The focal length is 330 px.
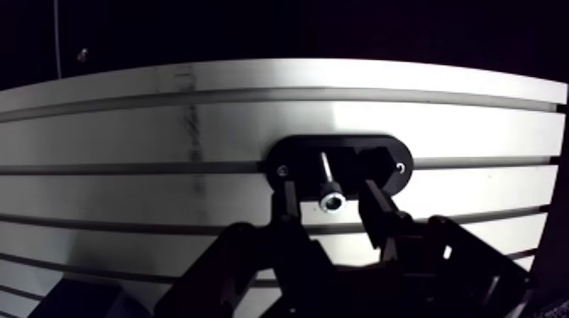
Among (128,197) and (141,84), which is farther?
(128,197)

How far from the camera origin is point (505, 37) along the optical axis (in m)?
0.197

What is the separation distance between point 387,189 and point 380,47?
98 mm

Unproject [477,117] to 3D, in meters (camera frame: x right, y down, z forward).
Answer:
(0.159, -0.034, 0.214)

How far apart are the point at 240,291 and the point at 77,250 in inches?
8.31

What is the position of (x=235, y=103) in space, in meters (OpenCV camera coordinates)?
(-0.024, -0.039, 0.214)

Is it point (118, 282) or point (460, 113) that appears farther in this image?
point (118, 282)

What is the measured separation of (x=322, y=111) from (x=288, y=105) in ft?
0.076

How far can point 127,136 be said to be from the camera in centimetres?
22.0

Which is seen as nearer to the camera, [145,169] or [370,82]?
[370,82]

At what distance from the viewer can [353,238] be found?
242 millimetres

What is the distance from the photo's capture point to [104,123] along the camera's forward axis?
8.57 inches

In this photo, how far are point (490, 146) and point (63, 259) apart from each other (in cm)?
39.0

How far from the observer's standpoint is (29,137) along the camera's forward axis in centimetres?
22.0

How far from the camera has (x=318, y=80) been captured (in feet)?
0.687

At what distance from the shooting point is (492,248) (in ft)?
0.348

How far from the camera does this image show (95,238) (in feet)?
0.807

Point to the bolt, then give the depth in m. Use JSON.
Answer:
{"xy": [328, 179], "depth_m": 0.183}
